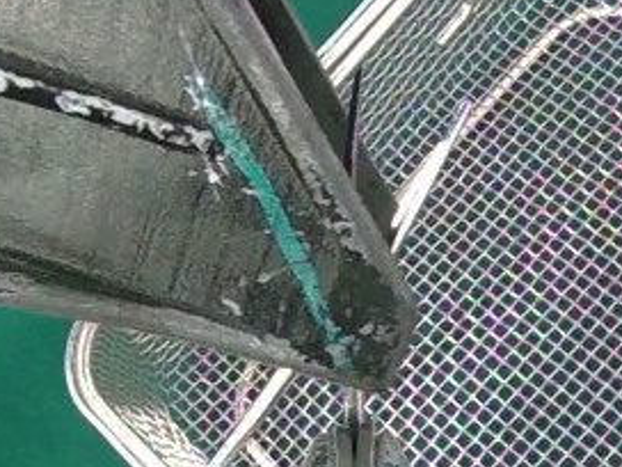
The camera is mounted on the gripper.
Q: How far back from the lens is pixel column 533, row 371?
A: 31.9 cm
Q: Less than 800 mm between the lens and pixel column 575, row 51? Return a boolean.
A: true
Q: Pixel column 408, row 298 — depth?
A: 12.2 cm
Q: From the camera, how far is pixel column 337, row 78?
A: 29.9 cm
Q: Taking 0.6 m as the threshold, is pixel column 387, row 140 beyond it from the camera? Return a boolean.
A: false
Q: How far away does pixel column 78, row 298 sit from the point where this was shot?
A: 11.6 cm
